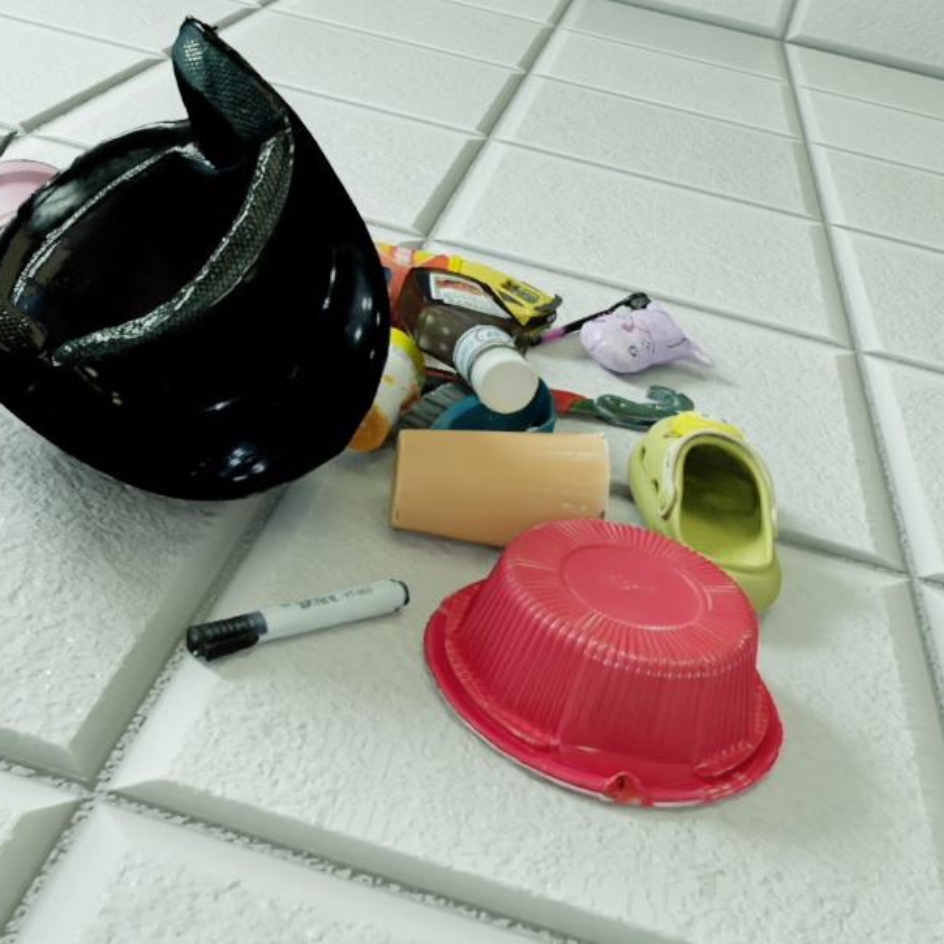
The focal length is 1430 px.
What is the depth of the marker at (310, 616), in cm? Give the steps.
Opposite edges: (185, 648), (409, 592)
Real size parallel to the image plane ≈ 12.0 cm
Size in pixels = √((409 - 185)² + (648 - 592)²) = 231 px
Distance from the camera = focal length · real size / size in pixels = 1430 · 12.0 / 231 = 74.3 cm
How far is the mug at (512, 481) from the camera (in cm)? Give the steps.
Opposite edges: (390, 489), (608, 493)
Real size parallel to the image plane ≈ 13.0 cm
Size in pixels = √((608 - 390)² + (493 - 489)²) = 218 px
Distance from the camera = focal length · real size / size in pixels = 1430 · 13.0 / 218 = 85.3 cm
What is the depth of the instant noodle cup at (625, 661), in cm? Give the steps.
Opposite edges: (424, 652), (759, 652)
Real size parallel to the image plane ≈ 17.4 cm
Size in pixels = 759 - 424 = 335 px
Distance from the camera = focal length · real size / size in pixels = 1430 · 17.4 / 335 = 74.3 cm
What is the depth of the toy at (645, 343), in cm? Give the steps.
Opposite edges: (579, 331), (712, 363)
Real size parallel to the image plane ≈ 11.0 cm
Size in pixels = √((712 - 579)² + (363 - 331)²) = 137 px
Distance from the camera = focal length · real size / size in pixels = 1430 · 11.0 / 137 = 114.8 cm
